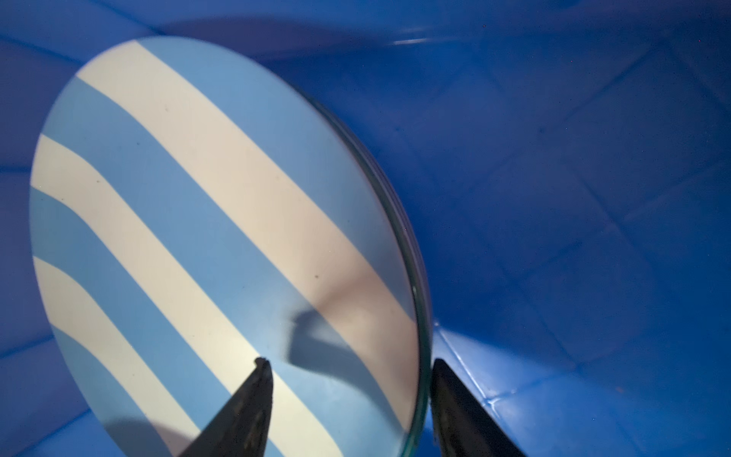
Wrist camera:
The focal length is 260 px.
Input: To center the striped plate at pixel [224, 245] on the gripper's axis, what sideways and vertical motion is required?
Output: left by 4.8 cm, up by 3.7 cm
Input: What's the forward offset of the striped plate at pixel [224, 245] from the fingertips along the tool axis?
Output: about 2.6 cm
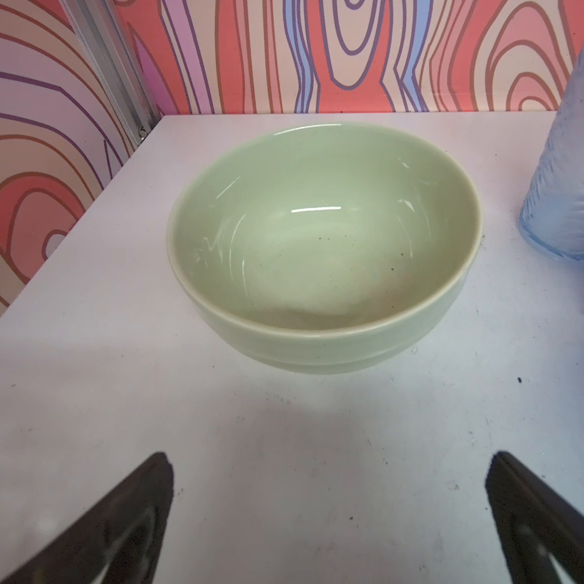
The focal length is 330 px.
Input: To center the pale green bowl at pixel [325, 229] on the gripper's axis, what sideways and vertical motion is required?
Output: left by 0.0 cm, up by 1.0 cm
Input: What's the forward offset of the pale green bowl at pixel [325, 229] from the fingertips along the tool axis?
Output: about 18.8 cm
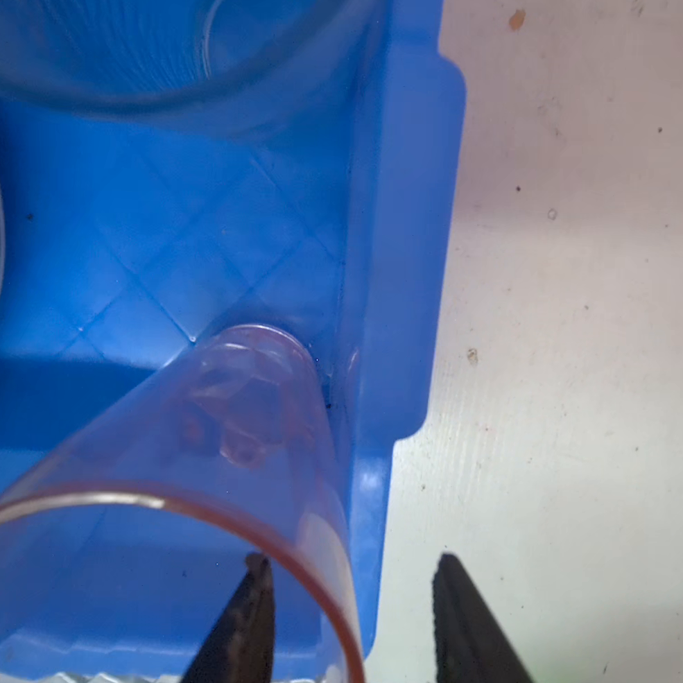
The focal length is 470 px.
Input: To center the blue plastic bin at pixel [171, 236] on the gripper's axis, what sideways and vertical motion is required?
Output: left by 7.7 cm, up by 2.6 cm
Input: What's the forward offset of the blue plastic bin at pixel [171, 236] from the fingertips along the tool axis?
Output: about 13.4 cm
